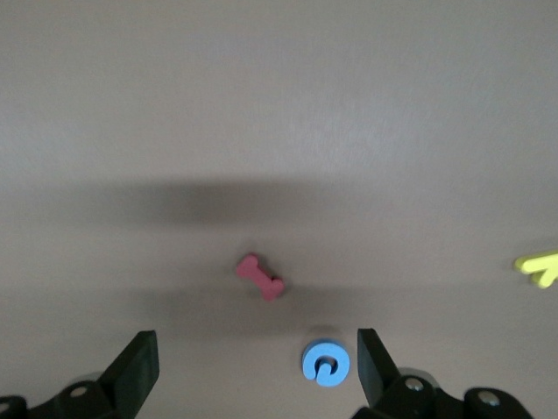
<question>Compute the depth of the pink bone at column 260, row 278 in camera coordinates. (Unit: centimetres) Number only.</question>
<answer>22.5</answer>
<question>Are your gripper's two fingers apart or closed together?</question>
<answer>Apart</answer>
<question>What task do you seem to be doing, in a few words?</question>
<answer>Possibly picking up small colourful pieces</answer>
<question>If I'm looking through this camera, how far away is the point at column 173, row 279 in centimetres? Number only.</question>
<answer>23.3</answer>
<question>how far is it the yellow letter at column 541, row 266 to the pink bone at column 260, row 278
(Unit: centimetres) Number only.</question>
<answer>18.5</answer>
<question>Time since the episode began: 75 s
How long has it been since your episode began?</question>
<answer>75 s</answer>
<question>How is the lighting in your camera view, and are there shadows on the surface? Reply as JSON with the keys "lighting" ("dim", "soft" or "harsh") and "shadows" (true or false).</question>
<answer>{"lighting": "soft", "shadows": true}</answer>
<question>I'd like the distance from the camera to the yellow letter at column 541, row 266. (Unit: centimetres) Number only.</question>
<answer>21.9</answer>
